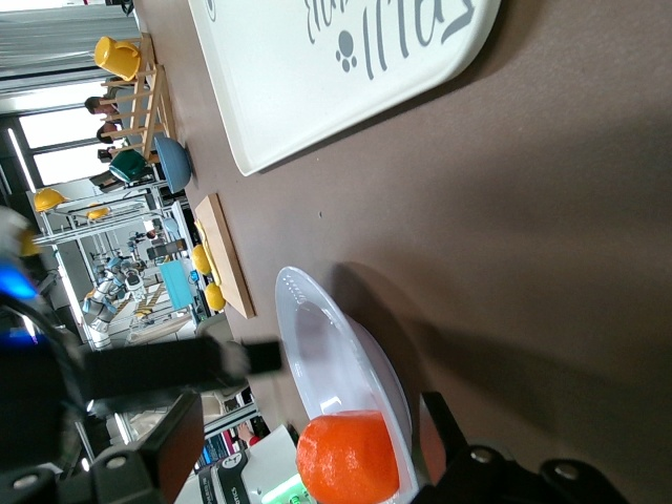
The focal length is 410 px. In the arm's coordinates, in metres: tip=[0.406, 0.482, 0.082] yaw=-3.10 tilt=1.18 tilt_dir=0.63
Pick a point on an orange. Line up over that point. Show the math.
Orange: pixel (347, 464)
Where the gripper would land: (466, 331)
Error right in the image ≈ -0.012 m
Error up in the image ≈ -0.100 m
Image right, in the arm's axes = (cos(yaw), sin(yaw)) = (cos(-3.10), sin(-3.10)) = (-0.999, -0.042)
Image up, in the arm's axes = (-sin(yaw), cos(yaw)) = (0.042, -0.999)
Move = error right · image right + error up · image up = -0.012 · (-0.999, -0.042) + (-0.100) · (0.042, -0.999) = (0.008, 0.100) m
Target = tip + move = (0.406, 0.482) + (0.008, 0.100) = (0.414, 0.582) m
Length of the move = √(0.008² + 0.100²) = 0.100 m
Lined up already (within 0.02 m)? 0.100 ≥ 0.02, so no
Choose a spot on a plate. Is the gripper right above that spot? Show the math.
Plate: pixel (341, 370)
Where the gripper would land: (466, 331)
Error right in the image ≈ -0.107 m
Error up in the image ≈ -0.152 m
Image right, in the arm's axes = (cos(yaw), sin(yaw)) = (cos(-3.10), sin(-3.10)) = (-0.999, -0.042)
Image up, in the arm's axes = (-sin(yaw), cos(yaw)) = (0.042, -0.999)
Move = error right · image right + error up · image up = -0.107 · (-0.999, -0.042) + (-0.152) · (0.042, -0.999) = (0.101, 0.156) m
Target = tip + move = (0.406, 0.482) + (0.101, 0.156) = (0.507, 0.638) m
Length of the move = √(0.101² + 0.156²) = 0.186 m
Lined up (within 0.02 m)? 0.186 ≥ 0.02, so no
